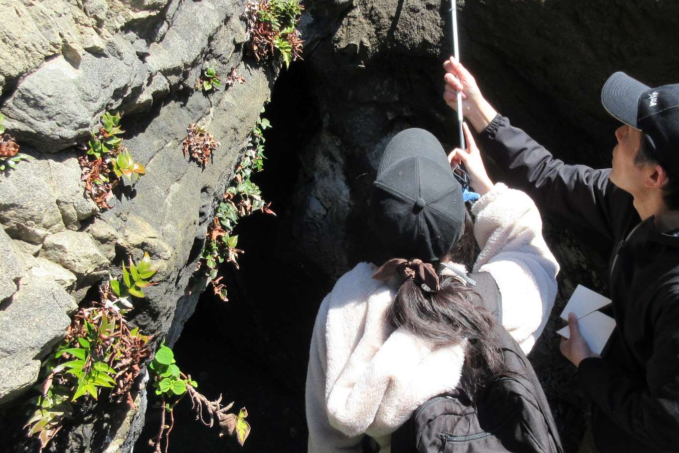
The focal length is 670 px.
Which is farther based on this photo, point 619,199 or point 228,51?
point 228,51

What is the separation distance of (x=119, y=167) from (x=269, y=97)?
1.41 m

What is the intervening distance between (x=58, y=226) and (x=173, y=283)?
0.68 meters

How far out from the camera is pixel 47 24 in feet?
7.63

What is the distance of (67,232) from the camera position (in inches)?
96.6

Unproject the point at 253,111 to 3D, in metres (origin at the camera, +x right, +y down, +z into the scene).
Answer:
(-0.46, -0.62, 3.68)

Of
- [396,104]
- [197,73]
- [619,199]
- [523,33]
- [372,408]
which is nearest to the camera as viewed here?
[372,408]

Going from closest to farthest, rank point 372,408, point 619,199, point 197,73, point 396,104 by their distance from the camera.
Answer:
point 372,408
point 619,199
point 197,73
point 396,104

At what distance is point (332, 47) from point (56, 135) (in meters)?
2.46

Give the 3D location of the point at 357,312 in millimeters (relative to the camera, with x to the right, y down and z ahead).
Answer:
(58, 278, 2163)

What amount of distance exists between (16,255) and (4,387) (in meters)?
0.42

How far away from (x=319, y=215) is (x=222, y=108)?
1.67 metres

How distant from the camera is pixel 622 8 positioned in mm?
3366

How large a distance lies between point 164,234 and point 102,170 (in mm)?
383

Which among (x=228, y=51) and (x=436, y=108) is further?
(x=436, y=108)

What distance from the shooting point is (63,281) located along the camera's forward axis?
2.38 m

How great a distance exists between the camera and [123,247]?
265 cm

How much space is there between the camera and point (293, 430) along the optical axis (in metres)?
5.52

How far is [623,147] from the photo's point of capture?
2.33m

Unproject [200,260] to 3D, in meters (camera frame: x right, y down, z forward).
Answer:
(-0.72, 0.18, 3.56)

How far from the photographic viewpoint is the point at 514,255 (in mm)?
2367

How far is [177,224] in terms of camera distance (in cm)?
297

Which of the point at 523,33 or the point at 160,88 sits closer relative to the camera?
the point at 160,88
